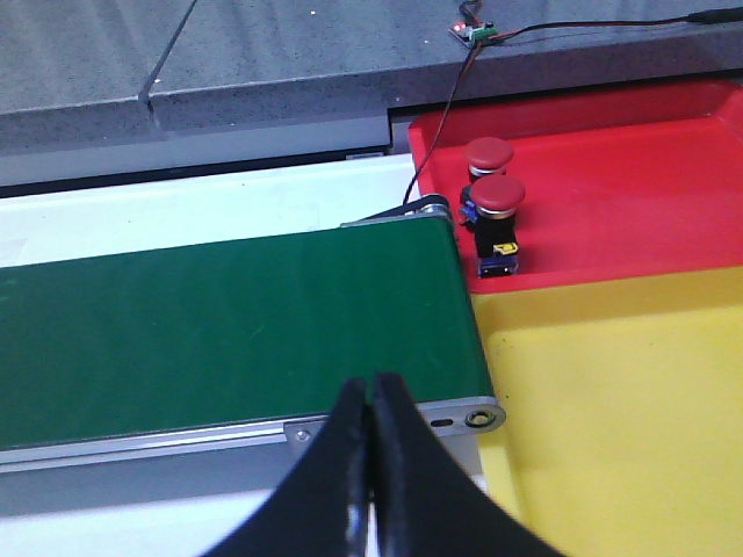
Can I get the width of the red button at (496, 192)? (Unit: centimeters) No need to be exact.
I'd say 4 centimeters.

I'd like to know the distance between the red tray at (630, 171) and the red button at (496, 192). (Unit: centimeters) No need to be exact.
Somewhere around 20 centimeters.

